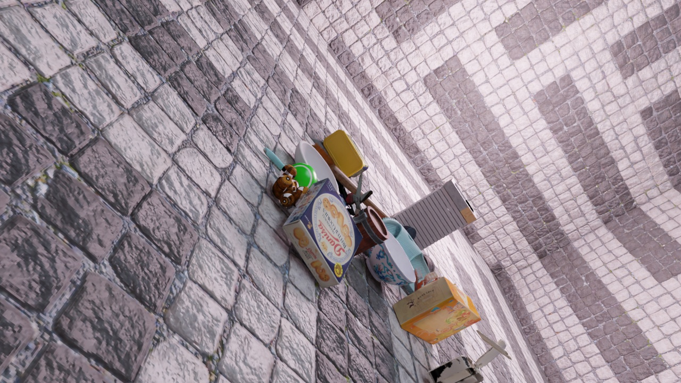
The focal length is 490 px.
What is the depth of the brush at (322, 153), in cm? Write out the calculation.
Edges: (314, 142), (334, 165)
True span across the view ≈ 8.2 cm
Span in pixels = √((334 − 314)² + (165 − 142)²) = 30 px
Distance from the camera = focal length × true span ÷ span in pixels = 490 × 8.2 ÷ 30 = 133.9 cm
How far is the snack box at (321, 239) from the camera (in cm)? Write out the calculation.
Edges: (300, 198), (346, 272)
True span across the view ≈ 15.7 cm
Span in pixels = √((346 − 300)² + (272 − 198)²) = 87 px
Distance from the camera = focal length × true span ÷ span in pixels = 490 × 15.7 ÷ 87 = 88.4 cm
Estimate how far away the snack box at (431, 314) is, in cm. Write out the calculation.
Edges: (402, 328), (467, 295)
True span across the view ≈ 17.7 cm
Span in pixels = √((467 − 402)² + (328 − 295)²) = 73 px
Distance from the camera = focal length × true span ÷ span in pixels = 490 × 17.7 ÷ 73 = 118.8 cm
